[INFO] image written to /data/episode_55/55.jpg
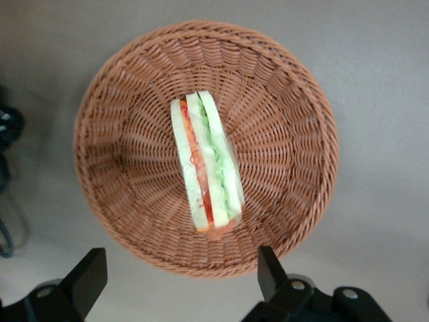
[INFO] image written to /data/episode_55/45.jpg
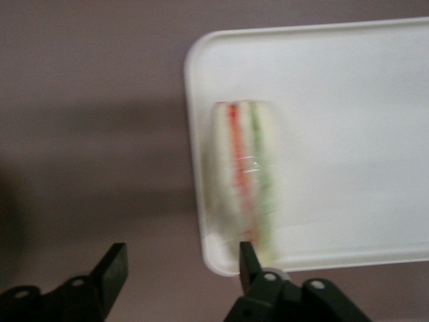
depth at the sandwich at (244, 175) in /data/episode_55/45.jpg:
23 centimetres
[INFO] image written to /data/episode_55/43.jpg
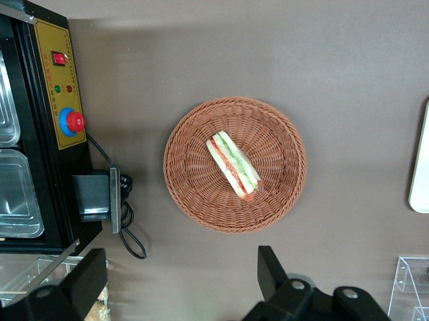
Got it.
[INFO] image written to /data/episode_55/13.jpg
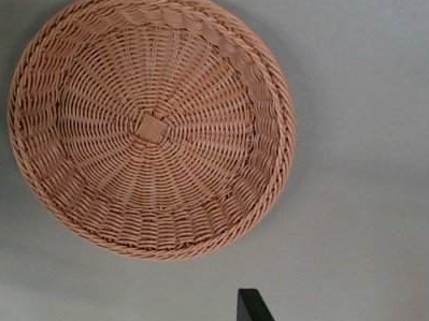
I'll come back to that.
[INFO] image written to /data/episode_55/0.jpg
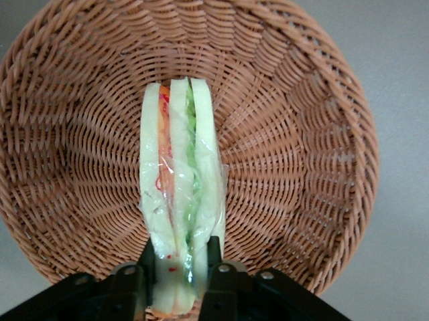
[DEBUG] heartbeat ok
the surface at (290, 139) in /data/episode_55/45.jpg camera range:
27 centimetres
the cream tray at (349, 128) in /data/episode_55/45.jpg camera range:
27 centimetres
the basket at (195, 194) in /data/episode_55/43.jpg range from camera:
59 centimetres
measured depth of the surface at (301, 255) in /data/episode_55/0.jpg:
22 centimetres
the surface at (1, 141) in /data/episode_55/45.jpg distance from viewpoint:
26 centimetres
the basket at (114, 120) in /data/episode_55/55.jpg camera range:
31 centimetres
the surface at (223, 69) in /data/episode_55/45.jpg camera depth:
25 centimetres
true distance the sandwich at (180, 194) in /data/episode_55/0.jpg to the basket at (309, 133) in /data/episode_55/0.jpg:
12 centimetres
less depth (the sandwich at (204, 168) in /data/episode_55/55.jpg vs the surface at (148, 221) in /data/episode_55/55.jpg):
the sandwich at (204, 168) in /data/episode_55/55.jpg
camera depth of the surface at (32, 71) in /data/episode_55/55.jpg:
32 centimetres
